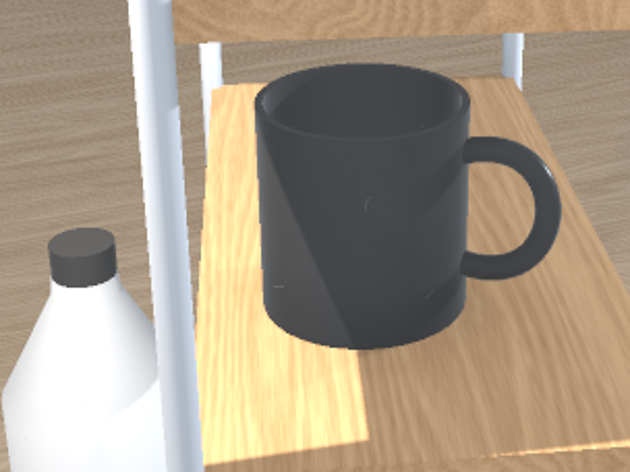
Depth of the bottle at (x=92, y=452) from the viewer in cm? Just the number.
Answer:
62.7
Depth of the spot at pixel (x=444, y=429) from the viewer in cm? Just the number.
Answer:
45.1
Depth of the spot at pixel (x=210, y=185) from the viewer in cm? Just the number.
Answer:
63.1
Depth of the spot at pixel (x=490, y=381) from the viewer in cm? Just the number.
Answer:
47.5
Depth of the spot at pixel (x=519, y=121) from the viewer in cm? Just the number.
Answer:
69.2
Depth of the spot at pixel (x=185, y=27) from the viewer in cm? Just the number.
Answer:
36.6
